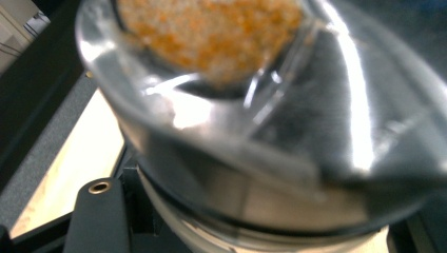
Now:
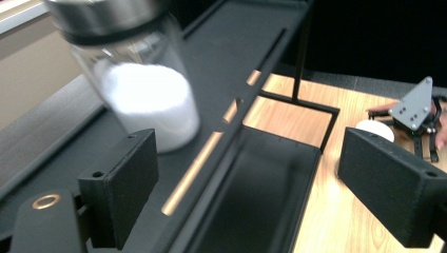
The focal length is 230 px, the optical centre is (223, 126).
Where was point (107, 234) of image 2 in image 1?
on the gripper
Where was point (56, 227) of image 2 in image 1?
on the gripper
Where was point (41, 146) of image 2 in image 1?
out of view
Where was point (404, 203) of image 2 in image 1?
on the gripper
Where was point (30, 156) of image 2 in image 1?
out of view
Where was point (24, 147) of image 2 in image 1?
out of view
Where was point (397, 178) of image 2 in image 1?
on the gripper
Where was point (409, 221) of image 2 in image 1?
on the gripper
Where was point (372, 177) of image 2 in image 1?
on the gripper
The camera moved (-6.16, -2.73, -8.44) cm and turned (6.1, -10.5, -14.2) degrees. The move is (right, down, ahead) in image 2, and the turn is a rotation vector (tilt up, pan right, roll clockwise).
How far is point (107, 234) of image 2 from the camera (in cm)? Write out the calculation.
In image 1: it moves with the camera, so can't triangulate
Estimated depth: about 6.5 cm
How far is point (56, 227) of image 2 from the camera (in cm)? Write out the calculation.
In image 1: it moves with the camera, so can't triangulate
Estimated depth: about 5.2 cm
